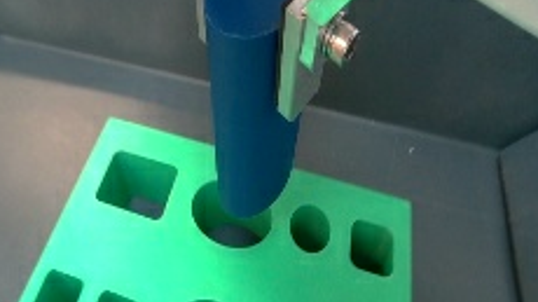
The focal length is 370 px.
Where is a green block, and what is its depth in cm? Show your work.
Location: (326, 282)
Endpoints: (33, 276), (410, 276)
Apparent size = 410 - 33 = 377 px
True size: about 23.6 cm
Distance = focal length * true size / apparent size = 370 * 23.6 / 377 = 23.2 cm
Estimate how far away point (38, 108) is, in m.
0.37
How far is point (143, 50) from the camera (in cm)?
38.0
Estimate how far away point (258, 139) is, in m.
0.15
